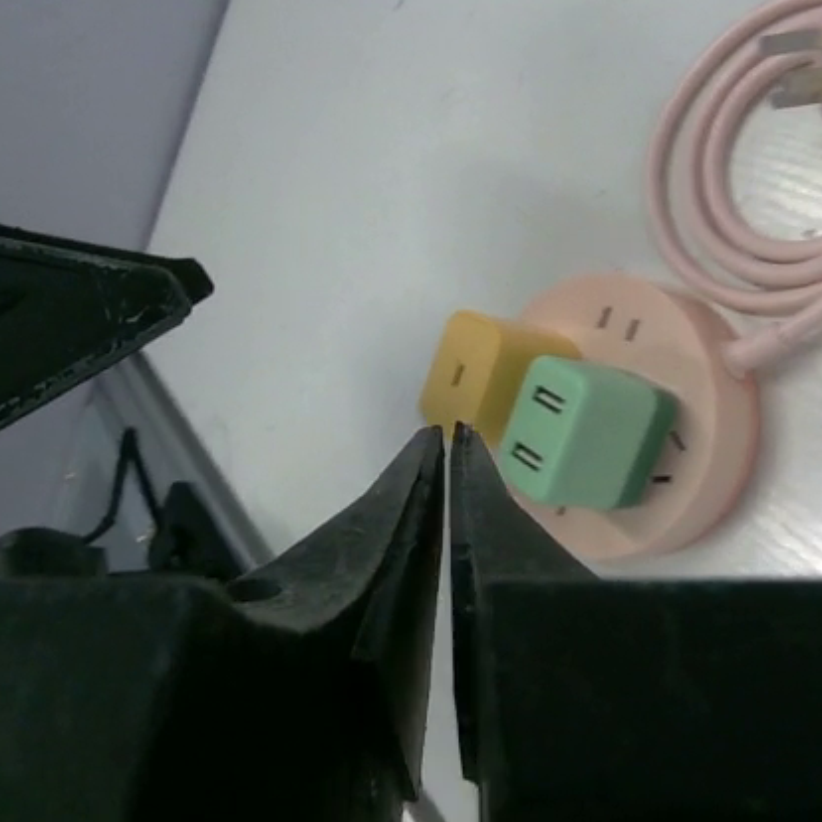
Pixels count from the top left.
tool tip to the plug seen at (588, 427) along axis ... 0.044 m
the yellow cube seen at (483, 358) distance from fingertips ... 0.105 m
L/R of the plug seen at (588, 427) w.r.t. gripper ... right
